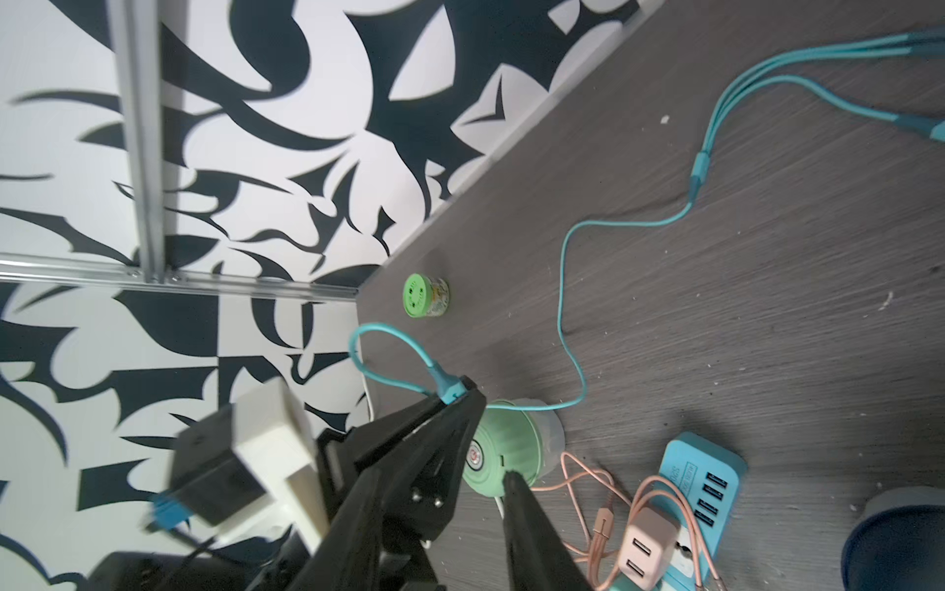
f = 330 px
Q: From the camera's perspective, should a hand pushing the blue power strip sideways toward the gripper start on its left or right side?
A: right
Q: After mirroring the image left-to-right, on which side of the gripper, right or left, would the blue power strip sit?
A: left
